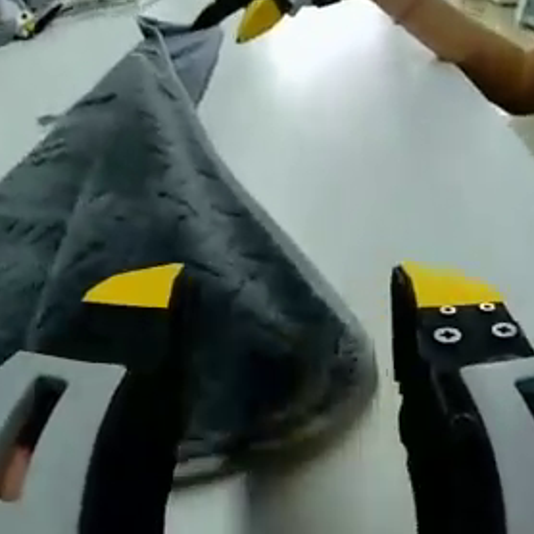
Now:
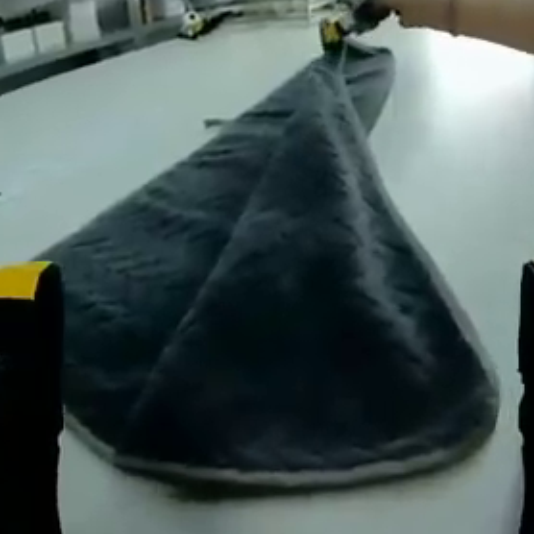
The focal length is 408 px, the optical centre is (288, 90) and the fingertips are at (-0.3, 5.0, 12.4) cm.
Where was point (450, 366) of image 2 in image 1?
[309, 328]
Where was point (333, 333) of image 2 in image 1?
[181, 311]
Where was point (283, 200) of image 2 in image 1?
[114, 183]
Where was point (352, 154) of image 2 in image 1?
[178, 125]
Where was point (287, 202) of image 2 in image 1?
[117, 185]
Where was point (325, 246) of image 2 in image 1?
[159, 223]
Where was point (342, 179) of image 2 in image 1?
[169, 151]
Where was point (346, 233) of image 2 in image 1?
[179, 206]
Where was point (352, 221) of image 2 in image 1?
[184, 193]
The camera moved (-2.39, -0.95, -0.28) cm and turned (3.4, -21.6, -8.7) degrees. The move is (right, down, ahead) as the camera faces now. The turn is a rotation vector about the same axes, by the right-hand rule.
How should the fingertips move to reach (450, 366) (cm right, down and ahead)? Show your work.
Match in image 1: (309, 328)
Lens distortion: too large to triangulate
Depth by eye ≈ 14.1 cm
Right of the camera ≈ 7.3 cm
Down from the camera ≈ 12.4 cm
Offset = (right, down, depth) − fingertips = (7.3, 12.4, 14.1) − (-0.3, 5.0, 12.4) = (7.6, 7.4, 1.7) cm
Between the fingers? no
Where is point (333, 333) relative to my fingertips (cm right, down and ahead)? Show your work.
Match in image 1: (181, 311)
Lens distortion: too large to triangulate
Depth by eye ≈ 17.3 cm
Right of the camera ≈ 2.2 cm
Down from the camera ≈ 11.9 cm
Offset = (right, down, depth) − fingertips = (2.2, 11.9, 17.3) − (-0.3, 5.0, 12.4) = (2.5, 6.9, 4.9) cm
Between the fingers? no
